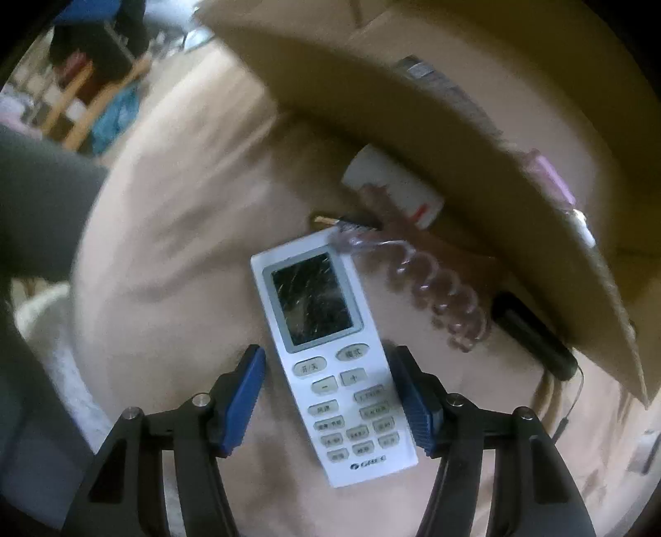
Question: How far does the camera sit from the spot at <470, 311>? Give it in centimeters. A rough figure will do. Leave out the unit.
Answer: 11

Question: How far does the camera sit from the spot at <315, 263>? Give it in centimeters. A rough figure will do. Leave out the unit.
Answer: 11

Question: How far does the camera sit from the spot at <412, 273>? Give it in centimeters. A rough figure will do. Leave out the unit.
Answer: 12

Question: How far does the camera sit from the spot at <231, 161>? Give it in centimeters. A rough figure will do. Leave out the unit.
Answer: 13

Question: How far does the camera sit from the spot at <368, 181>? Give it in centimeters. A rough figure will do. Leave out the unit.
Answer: 11

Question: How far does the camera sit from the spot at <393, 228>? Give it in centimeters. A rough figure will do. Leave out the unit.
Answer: 11

